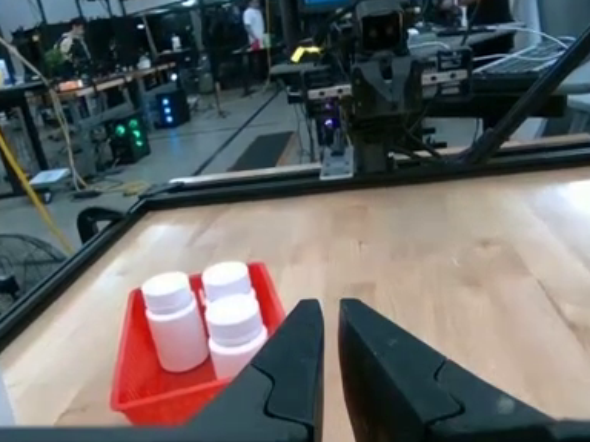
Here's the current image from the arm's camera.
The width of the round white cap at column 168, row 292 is 3 centimetres.
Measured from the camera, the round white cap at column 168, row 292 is 36 centimetres away.
